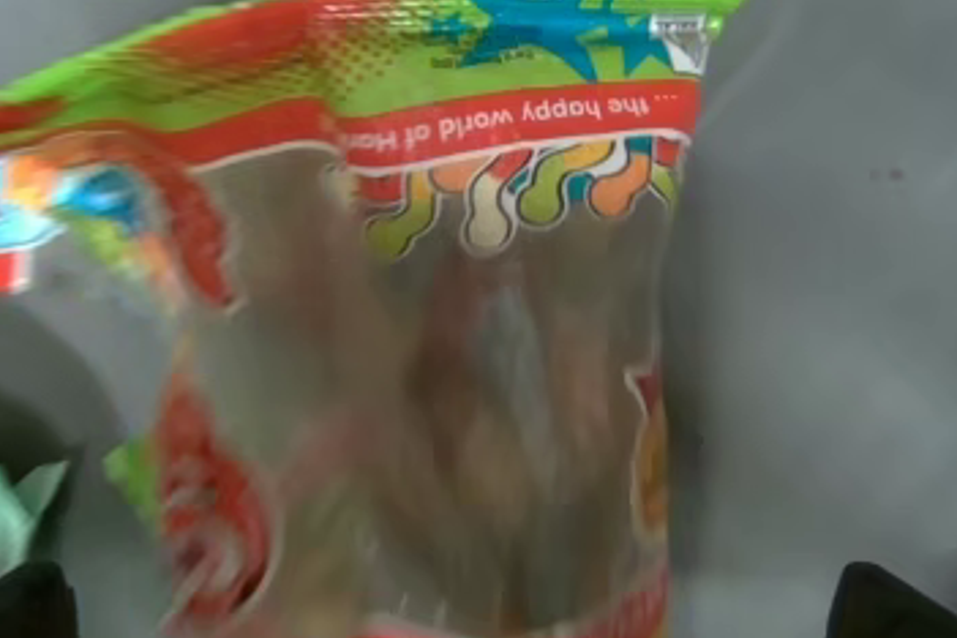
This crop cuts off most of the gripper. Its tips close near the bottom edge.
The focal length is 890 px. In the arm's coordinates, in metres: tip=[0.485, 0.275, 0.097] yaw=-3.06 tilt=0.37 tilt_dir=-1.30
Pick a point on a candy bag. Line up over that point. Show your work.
Candy bag: pixel (358, 162)
Spot straight below the gripper: (459, 440)
Offset right in the image ≈ -0.016 m
Offset up in the image ≈ 0.051 m
Image right, in the arm's axes = (cos(yaw), sin(yaw)) = (cos(-3.06), sin(-3.06)) = (-0.997, -0.082)
Image up, in the arm's axes = (-sin(yaw), cos(yaw)) = (0.082, -0.997)
Move = offset right * image right + offset up * image up = -0.016 * (-0.997, -0.082) + 0.051 * (0.082, -0.997) = (0.020, -0.050) m
Goal = tip + move = (0.485, 0.275) + (0.020, -0.050) = (0.505, 0.225) m
Length of the move = sqrt(0.020^2 + (-0.050)^2) = 0.054 m
Lined up to begin with (within 0.02 m)? 0.054 >= 0.02, so no
